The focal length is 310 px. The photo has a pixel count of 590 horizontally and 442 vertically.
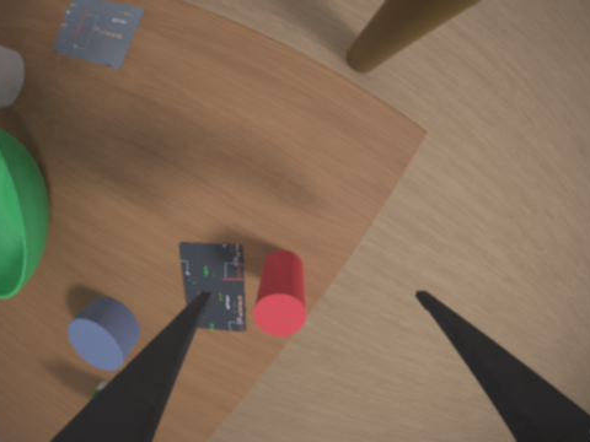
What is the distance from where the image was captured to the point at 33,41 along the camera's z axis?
17.7cm

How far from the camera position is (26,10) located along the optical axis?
0.542 ft

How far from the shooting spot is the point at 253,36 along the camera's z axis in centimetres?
19.1

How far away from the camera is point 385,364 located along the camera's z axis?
1.081 meters

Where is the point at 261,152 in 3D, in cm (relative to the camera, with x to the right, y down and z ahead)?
(-2.4, -4.9, 21.7)

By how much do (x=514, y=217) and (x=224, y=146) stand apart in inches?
42.72

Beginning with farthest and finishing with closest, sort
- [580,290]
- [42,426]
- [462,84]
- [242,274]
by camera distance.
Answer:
[580,290] → [462,84] → [42,426] → [242,274]

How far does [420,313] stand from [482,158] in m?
0.574

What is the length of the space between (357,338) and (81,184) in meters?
1.020

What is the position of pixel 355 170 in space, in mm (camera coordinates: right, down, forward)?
(45, -37, 221)

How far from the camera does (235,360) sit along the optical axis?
0.275 meters

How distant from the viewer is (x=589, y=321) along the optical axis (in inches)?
42.80

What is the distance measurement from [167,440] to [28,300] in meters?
0.266

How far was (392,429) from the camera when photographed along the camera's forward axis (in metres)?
1.230

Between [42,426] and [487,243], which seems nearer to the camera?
[42,426]

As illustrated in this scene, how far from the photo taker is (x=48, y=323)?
27.0 centimetres

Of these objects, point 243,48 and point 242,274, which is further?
point 242,274
